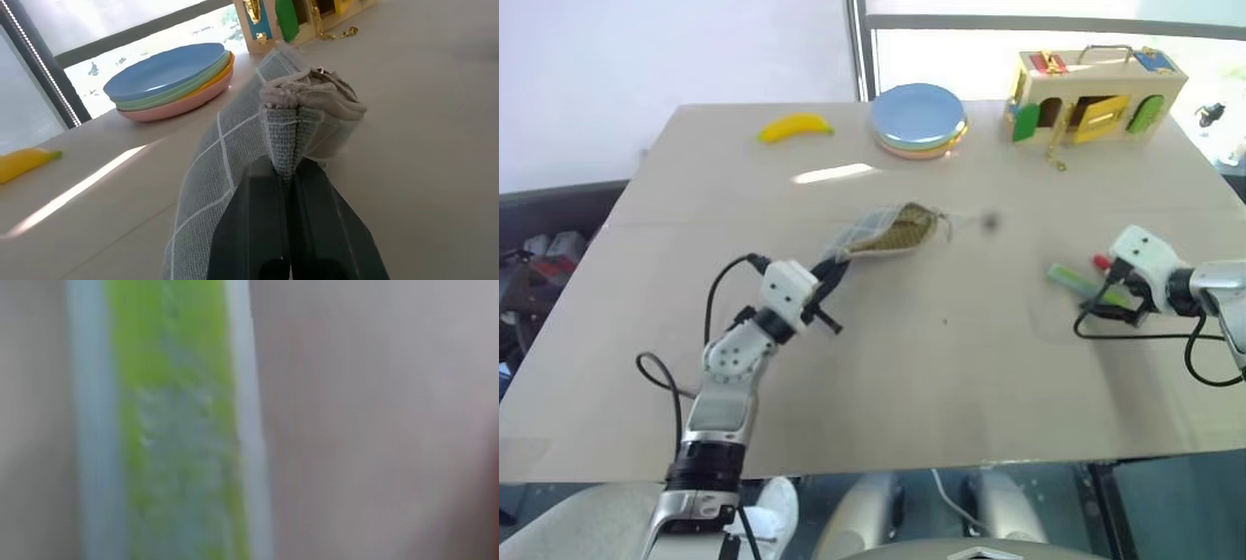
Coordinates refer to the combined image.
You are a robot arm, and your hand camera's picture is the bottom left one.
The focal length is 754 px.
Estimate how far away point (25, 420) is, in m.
0.102
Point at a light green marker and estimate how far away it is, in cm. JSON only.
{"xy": [180, 532], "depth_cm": 9.4}
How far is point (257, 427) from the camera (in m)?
0.100
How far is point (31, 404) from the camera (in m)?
0.103
